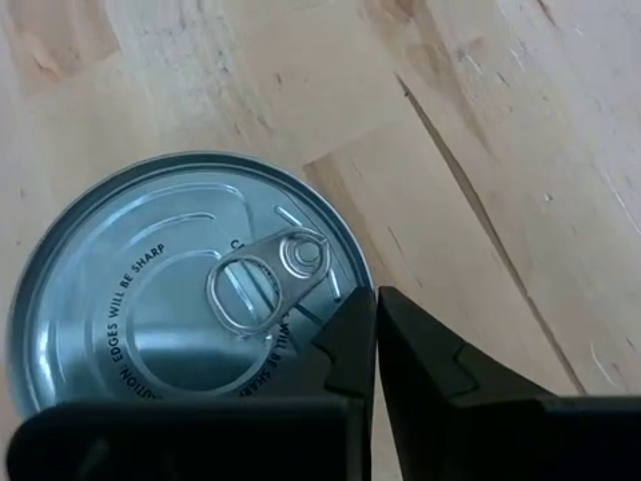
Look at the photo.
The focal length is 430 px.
Q: Taking depth into account, what's the distance between pixel (262, 358) and pixel (222, 139)? [metres] Leave out the unit.
A: 0.077
Q: How far away from the viewer does pixel (261, 144) sit? [metres] Leave out the unit.
A: 0.148
Q: Find the distance between pixel (262, 358) and the camera. [metres] Leave out the unit.
A: 0.114
